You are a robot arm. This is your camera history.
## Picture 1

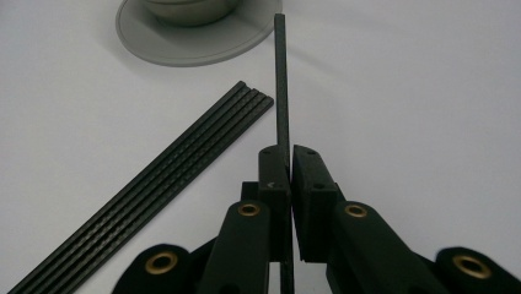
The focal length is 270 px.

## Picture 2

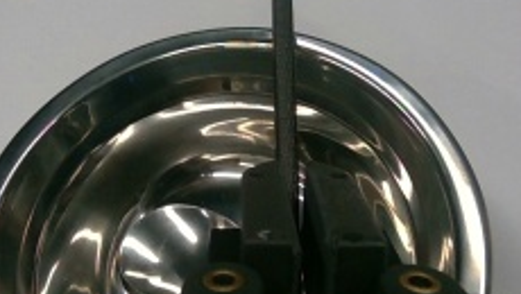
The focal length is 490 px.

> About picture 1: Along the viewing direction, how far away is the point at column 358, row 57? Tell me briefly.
Approximately 21.9 cm.
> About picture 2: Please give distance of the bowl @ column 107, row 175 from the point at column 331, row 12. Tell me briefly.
Roughly 13.5 cm.
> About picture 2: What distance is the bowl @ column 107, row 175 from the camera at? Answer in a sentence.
It's about 16.5 cm away.
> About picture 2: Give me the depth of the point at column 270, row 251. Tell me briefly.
Around 7.5 cm.
